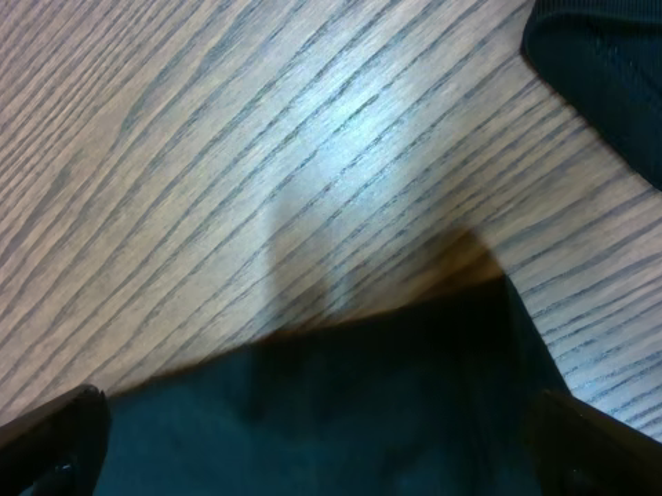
[request] Estimate the camera's range to point (17, 196). (in mm) Leave out the unit.
[reply] 187
[request] From the camera's point of view, is point (588, 153) or point (207, 309) farther away?
[reply] point (207, 309)
[request] Please estimate how far point (15, 210) lies from point (588, 153). (in mm) Leave out the unit.
[reply] 224
[request] At what distance from the camera does point (15, 210) appear in mm? Leave out the unit.
[reply] 188
[request] I want to know how far point (553, 99) is from the camera. (in mm) Leave out the unit.
[reply] 145
[request] Is point (374, 419) more in the foreground than point (625, 135)? Write 1 for yes and 0 for no.
[reply] 0
[request] Taking depth into account, what's the distance between point (17, 196) and point (207, 309) in mm? Leave out the unit.
[reply] 97
